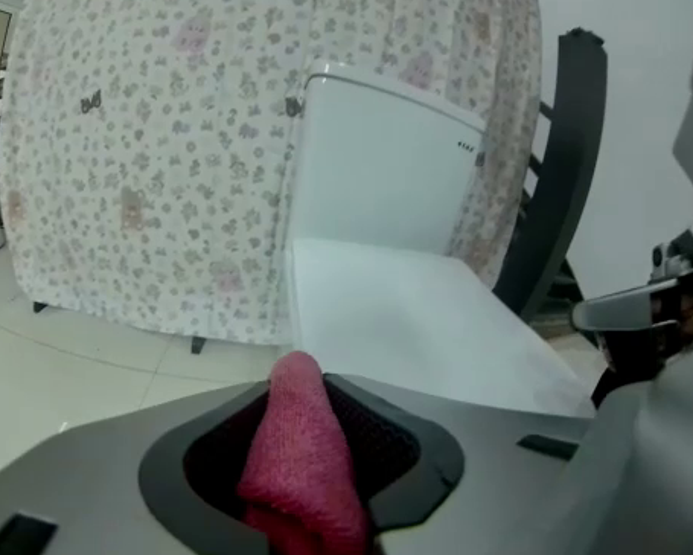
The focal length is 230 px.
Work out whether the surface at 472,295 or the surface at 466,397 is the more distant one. surface at 472,295
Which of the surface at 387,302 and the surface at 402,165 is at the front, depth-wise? surface at 387,302
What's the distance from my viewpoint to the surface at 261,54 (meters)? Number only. 0.376
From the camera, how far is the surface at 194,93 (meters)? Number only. 0.376
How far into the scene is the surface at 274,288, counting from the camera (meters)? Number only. 0.655
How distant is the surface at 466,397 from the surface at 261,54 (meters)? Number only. 0.730
